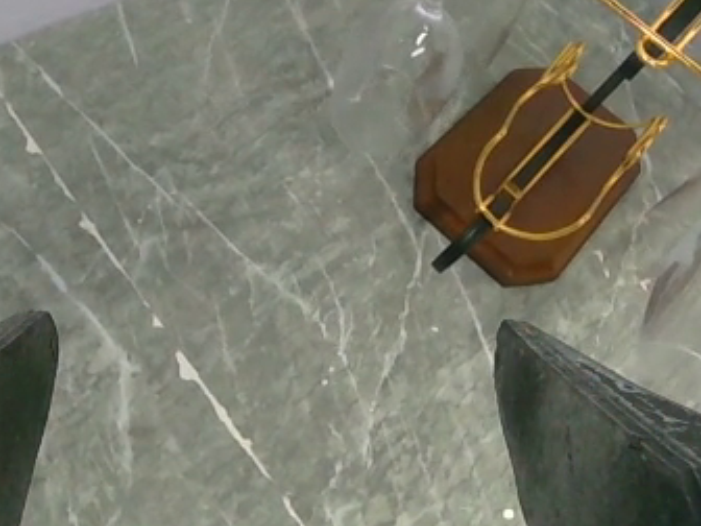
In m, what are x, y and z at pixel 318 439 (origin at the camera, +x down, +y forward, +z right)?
(0.112, 0.527, -0.022)

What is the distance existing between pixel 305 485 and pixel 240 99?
29.6 centimetres

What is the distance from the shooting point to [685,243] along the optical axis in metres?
0.420

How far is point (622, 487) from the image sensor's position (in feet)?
0.323

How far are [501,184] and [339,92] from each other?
0.138 meters

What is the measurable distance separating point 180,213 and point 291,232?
0.264 feet

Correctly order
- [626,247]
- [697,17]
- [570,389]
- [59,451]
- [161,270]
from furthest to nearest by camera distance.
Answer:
[626,247] → [161,270] → [59,451] → [697,17] → [570,389]

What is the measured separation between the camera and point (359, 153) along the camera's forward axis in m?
0.639

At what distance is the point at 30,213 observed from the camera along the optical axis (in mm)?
534

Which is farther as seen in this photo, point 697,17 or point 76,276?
point 76,276

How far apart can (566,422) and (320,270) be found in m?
0.469

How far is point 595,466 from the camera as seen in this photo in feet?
0.348

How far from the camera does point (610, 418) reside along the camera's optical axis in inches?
4.00

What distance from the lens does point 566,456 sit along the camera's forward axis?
0.382 ft

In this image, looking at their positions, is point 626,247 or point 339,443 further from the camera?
point 626,247

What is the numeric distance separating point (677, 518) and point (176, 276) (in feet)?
1.595

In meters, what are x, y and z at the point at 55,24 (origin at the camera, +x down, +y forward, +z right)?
(-0.185, 0.609, -0.229)

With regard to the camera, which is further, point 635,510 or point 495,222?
point 495,222

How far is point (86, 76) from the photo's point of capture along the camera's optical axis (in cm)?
59.5

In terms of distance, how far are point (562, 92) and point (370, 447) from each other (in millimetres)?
351

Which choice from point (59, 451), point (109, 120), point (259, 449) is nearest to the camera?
point (59, 451)

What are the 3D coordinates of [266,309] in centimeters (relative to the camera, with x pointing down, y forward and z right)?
(3.2, 55.6, -5.8)

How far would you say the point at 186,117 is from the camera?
0.606 m
